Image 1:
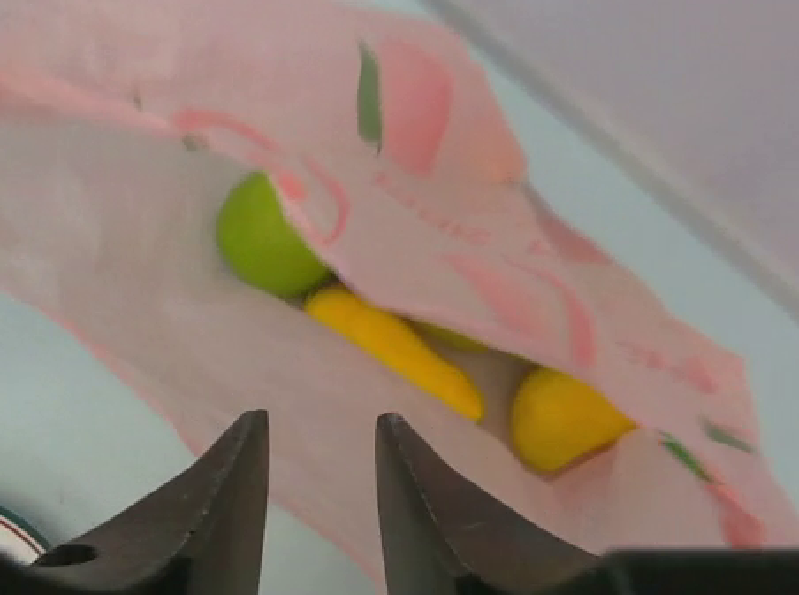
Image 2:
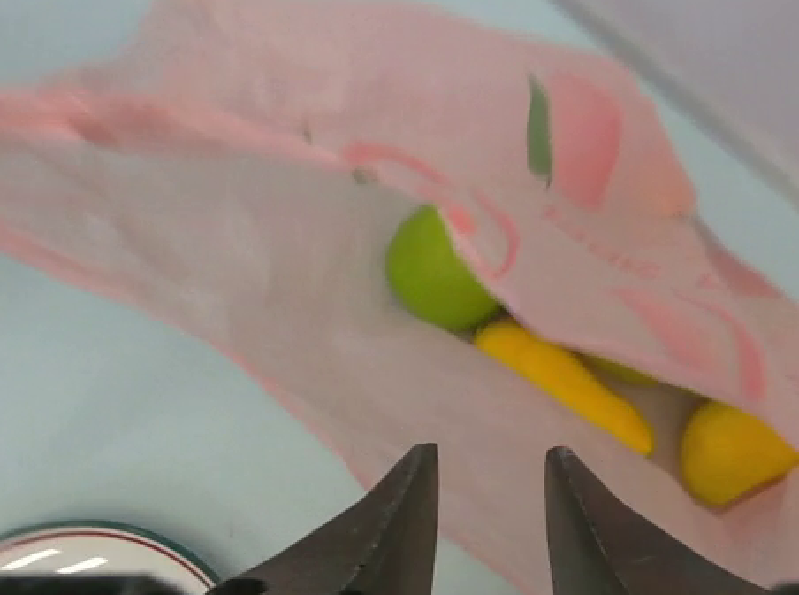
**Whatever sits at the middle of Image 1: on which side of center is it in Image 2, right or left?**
Right.

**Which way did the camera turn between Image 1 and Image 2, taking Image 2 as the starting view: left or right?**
Right.

